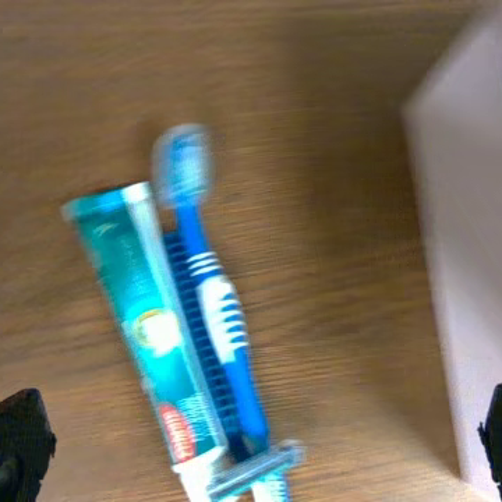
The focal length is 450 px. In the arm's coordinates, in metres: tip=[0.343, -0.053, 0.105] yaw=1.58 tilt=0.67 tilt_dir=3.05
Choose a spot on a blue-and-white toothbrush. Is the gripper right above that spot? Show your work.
Blue-and-white toothbrush: pixel (181, 162)
Going straight down, the gripper lands at: (250, 380)
Offset right in the picture ≈ -0.032 m
Offset up in the picture ≈ 0.094 m
Picture right, in the arm's axes = (cos(yaw), sin(yaw)) = (cos(1.58), sin(1.58)) = (-0.009, 1.000)
Picture up, in the arm's axes = (-sin(yaw), cos(yaw)) = (-1.000, -0.009)
Move = offset right * picture right + offset up * picture up = -0.032 * (-0.009, 1.000) + 0.094 * (-1.000, -0.009) = (-0.094, -0.033) m
Goal = tip + move = (0.343, -0.053) + (-0.094, -0.033) = (0.249, -0.086) m
Distance to move = sqrt((-0.094)^2 + (-0.033)^2) = 0.100 m
Lined up (within 0.02 m)? 0.100 >= 0.02, so no
